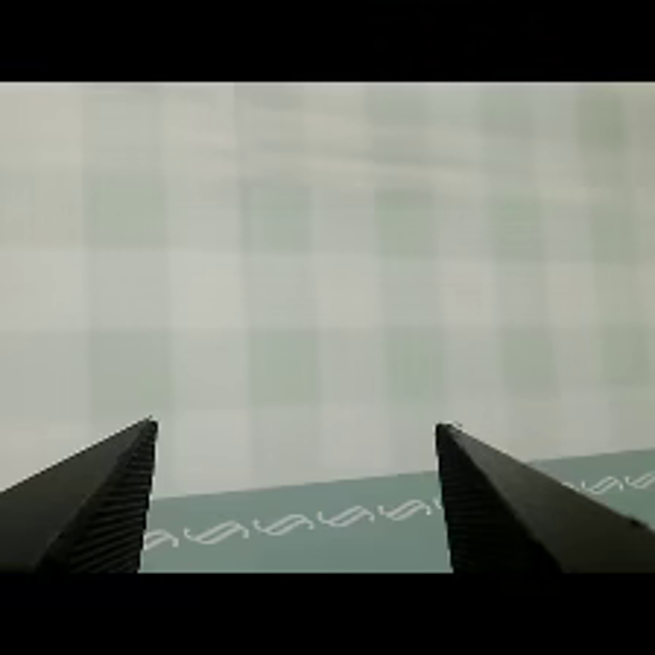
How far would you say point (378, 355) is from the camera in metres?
0.384

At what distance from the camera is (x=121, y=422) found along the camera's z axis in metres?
0.327

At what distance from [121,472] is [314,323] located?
27.3 centimetres

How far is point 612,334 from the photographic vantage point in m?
0.451

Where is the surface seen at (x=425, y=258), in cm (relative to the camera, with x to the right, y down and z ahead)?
(6.9, -4.6, 40.3)

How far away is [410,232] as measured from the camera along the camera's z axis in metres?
0.401

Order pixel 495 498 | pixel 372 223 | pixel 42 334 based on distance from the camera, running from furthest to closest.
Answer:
pixel 372 223
pixel 42 334
pixel 495 498

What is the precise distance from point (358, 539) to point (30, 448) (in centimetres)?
16.8

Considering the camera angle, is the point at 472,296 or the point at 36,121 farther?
the point at 472,296

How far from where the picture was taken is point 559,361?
0.432 meters

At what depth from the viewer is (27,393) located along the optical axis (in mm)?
314

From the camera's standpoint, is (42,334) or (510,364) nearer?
(42,334)

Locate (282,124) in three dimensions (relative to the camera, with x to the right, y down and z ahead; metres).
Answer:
(-0.012, -0.115, 0.378)

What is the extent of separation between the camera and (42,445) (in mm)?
313

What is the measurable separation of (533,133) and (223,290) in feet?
0.762

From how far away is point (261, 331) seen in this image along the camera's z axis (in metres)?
0.360

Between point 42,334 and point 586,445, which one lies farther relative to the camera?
point 586,445

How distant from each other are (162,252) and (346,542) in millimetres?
174

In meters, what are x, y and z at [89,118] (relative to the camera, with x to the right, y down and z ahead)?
(-0.104, -0.107, 0.339)

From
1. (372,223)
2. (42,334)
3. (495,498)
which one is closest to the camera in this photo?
(495,498)

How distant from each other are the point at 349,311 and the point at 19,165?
17.8cm

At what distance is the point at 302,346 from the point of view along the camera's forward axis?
1.204 ft

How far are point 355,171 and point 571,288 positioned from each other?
0.528 ft
